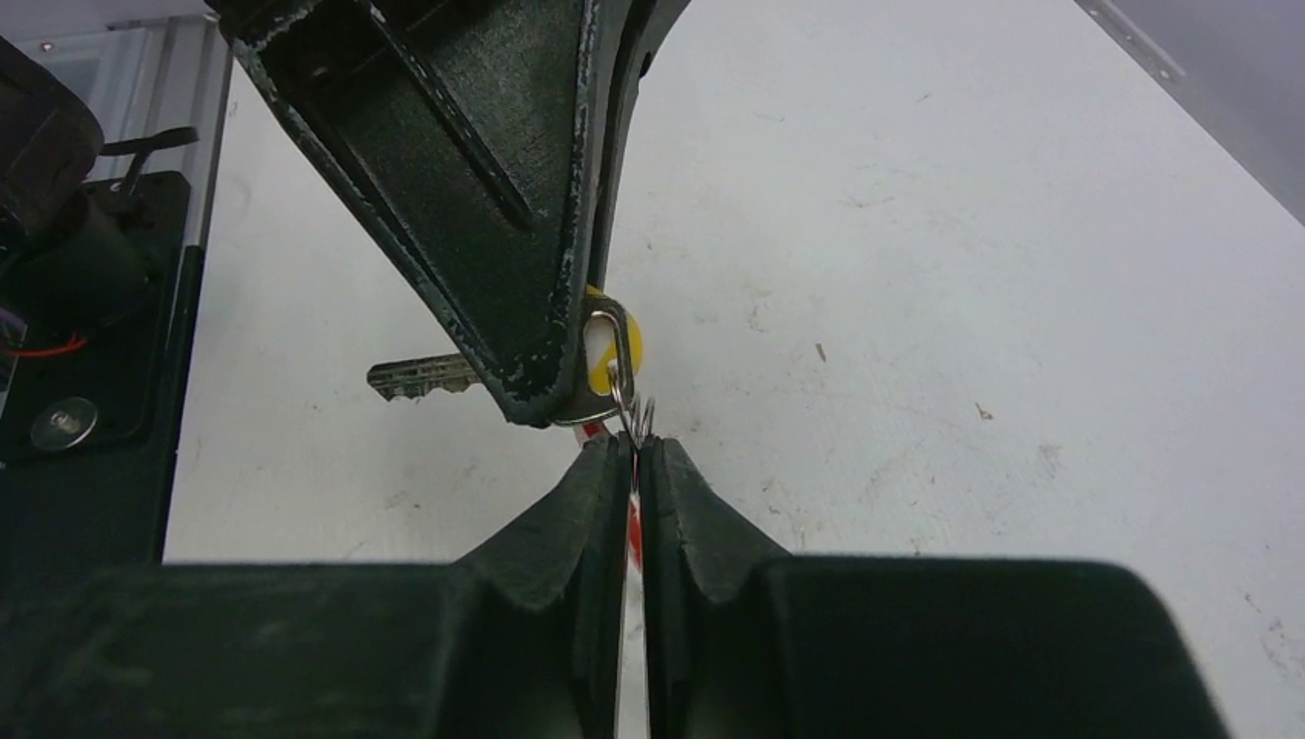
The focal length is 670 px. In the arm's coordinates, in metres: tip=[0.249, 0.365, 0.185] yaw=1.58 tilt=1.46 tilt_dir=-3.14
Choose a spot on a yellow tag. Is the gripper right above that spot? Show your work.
Yellow tag: at (636, 342)
Where the gripper would land: (634, 450)
Gap right in the image ≈ 0.000 m
Gap up in the image ≈ 0.010 m
Image right, in the arm's axes = (cos(yaw), sin(yaw)) = (cos(1.58), sin(1.58)) = (-0.009, 1.000)
Image up, in the arm's axes = (-sin(yaw), cos(yaw)) = (-1.000, -0.009)
Move = gap right * image right + gap up * image up = 0.000 * (-0.009, 1.000) + 0.010 * (-1.000, -0.009) = (-0.010, 0.000) m
Target = tip + move = (0.249, 0.365) + (-0.010, 0.000) = (0.239, 0.365) m
Distance to move = sqrt((-0.010)^2 + 0.000^2) = 0.010 m
Lined up (within 0.02 m)? 0.010 < 0.02, so yes
